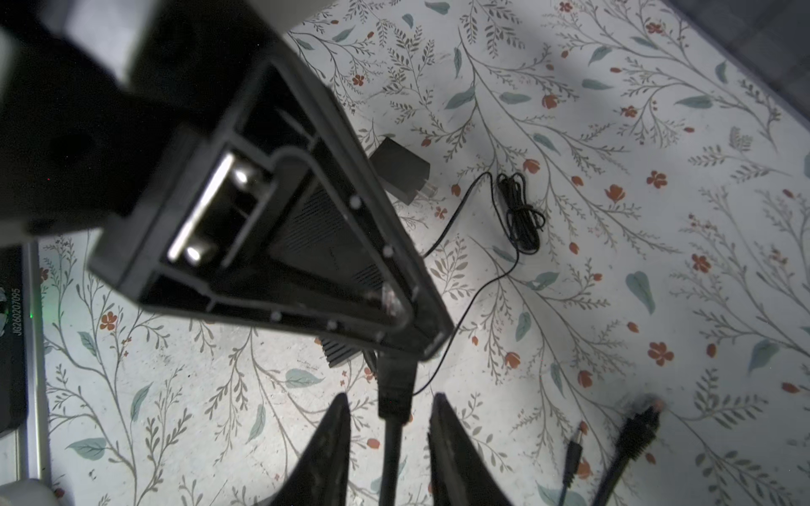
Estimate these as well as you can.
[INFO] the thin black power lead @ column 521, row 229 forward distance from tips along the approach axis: 0.158 meters
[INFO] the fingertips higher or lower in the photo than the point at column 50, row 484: higher
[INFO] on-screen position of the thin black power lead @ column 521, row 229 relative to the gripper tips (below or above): above
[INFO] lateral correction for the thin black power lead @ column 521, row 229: right
